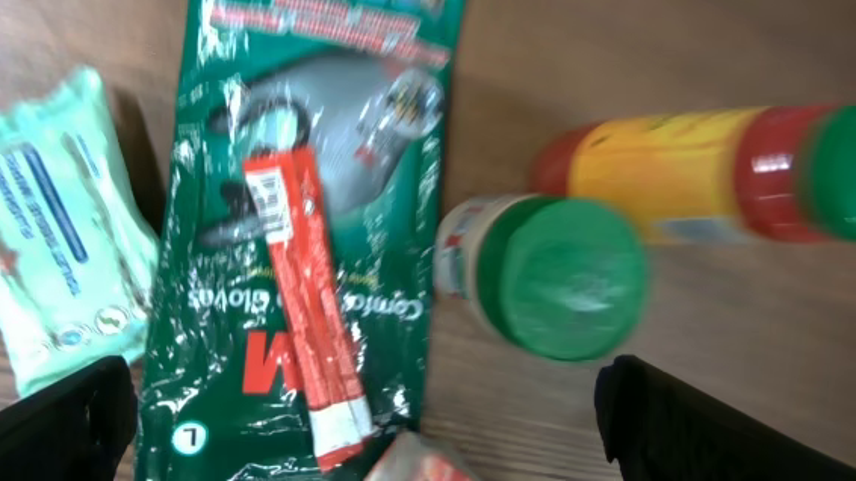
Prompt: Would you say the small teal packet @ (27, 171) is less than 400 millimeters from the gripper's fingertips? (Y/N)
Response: Y

